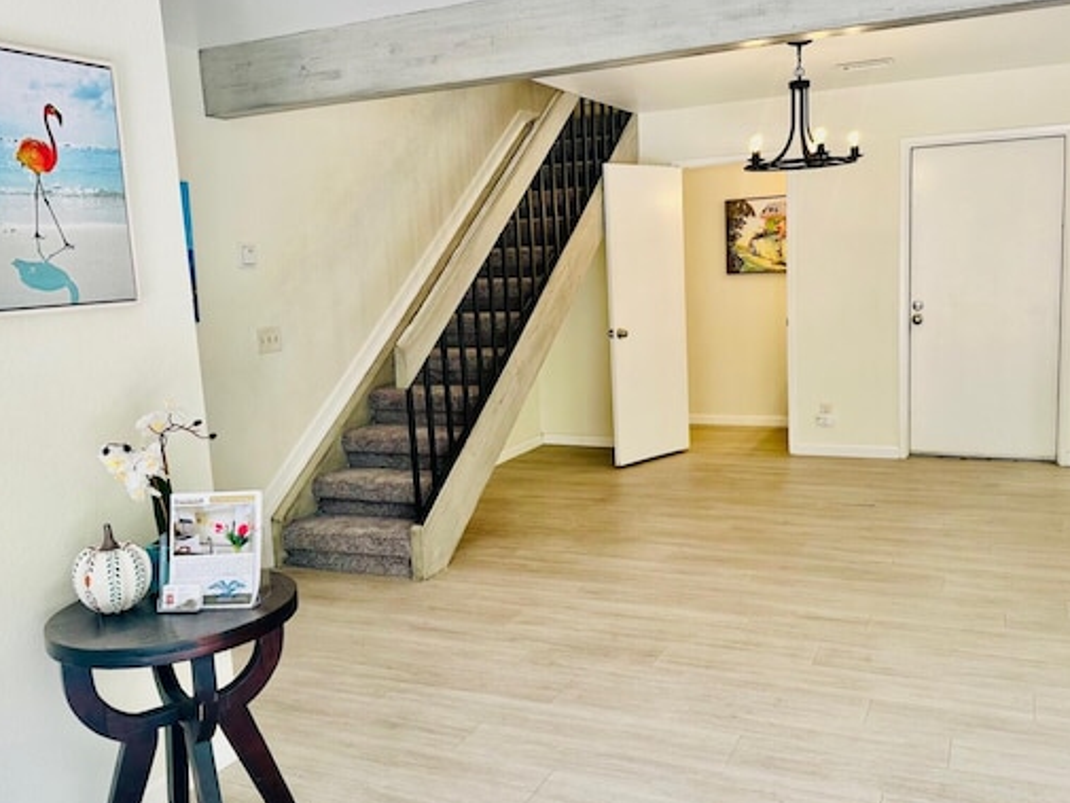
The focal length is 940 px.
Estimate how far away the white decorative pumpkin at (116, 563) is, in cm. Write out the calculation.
Endpoints: (137, 544), (90, 611)
Real span ≈ 18.5 cm
Span in pixels = sqrt((137 - 90)^2 + (611 - 544)^2) = 82 px
Distance = focal length * real span / span in pixels = 940 * 18.5 / 82 = 212.1 cm
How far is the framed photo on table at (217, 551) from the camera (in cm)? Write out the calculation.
Endpoints: (211, 491), (211, 609)
Real span ≈ 27.6 cm
Span in pixels = 609 - 491 = 118 px
Distance = focal length * real span / span in pixels = 940 * 27.6 / 118 = 219.9 cm
